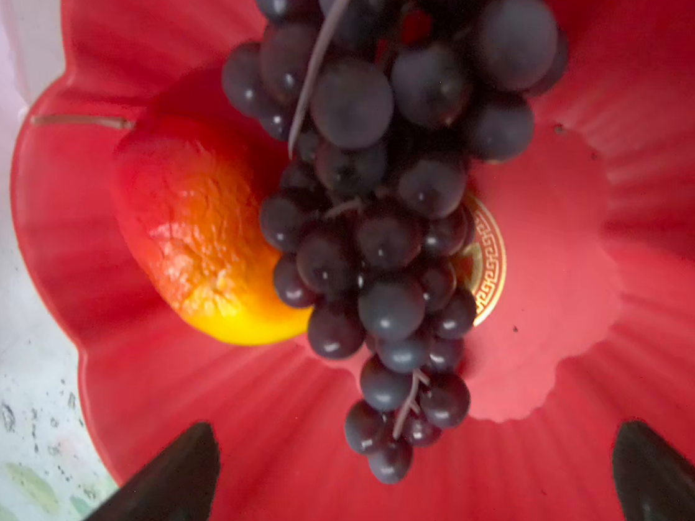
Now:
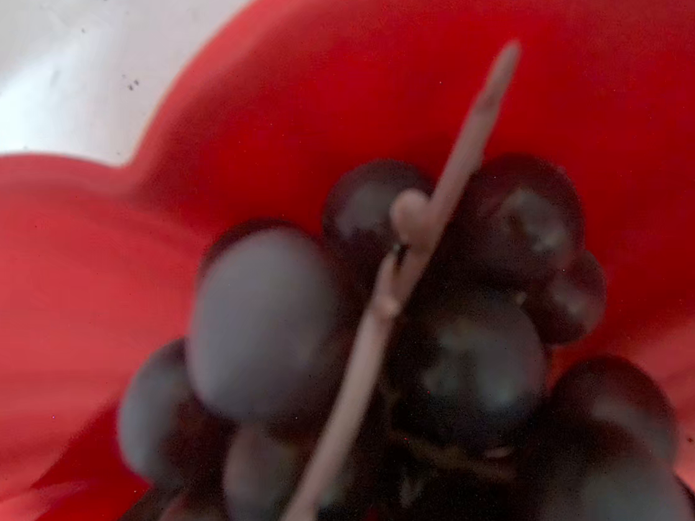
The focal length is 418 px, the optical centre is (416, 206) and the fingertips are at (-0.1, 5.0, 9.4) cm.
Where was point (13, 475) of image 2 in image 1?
[142, 86]
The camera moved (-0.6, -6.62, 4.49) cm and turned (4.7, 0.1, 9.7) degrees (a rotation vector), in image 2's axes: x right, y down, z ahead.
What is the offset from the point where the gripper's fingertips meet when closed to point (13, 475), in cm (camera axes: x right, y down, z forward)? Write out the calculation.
Match in image 1: (142, 86)
Lens distortion: small, but non-square pixels can throw off triangulation
Depth ≈ 8.9 cm
Right of the camera ≈ -8.6 cm
Down from the camera ≈ 5.3 cm
From the fingertips = (right, down, depth) - fingertips = (-8.6, 5.3, 8.9) - (-0.1, 5.0, 9.4) = (-8.5, 0.3, -0.5) cm
Is that point where the fingertips would close? no
